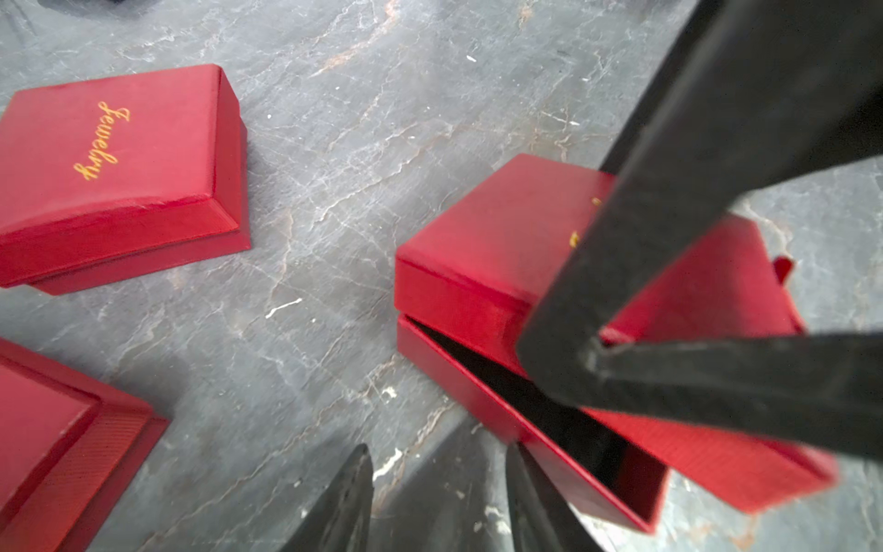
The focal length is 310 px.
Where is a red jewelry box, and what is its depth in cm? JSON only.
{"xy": [136, 185], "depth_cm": 11.2}
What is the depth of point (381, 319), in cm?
13.3
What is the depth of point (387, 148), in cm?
18.0
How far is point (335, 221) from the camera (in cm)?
15.5
